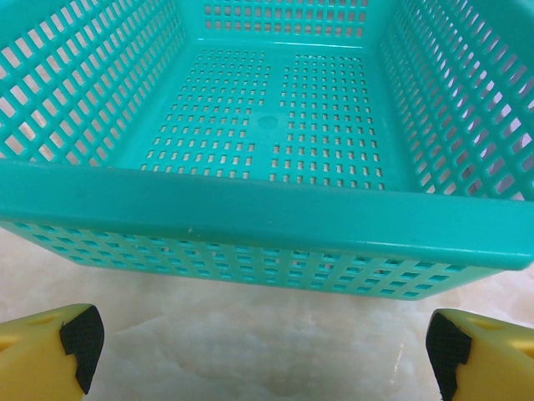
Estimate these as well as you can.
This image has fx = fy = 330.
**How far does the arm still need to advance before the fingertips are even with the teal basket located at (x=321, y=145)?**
The teal basket located at (x=321, y=145) is 168 mm ahead.

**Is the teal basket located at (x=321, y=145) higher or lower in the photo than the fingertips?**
The teal basket located at (x=321, y=145) is higher in the photo.

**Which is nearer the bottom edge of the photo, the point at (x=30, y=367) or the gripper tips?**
The point at (x=30, y=367) is closer to the bottom edge than the gripper tips.

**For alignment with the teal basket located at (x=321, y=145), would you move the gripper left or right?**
The teal basket located at (x=321, y=145)? right.

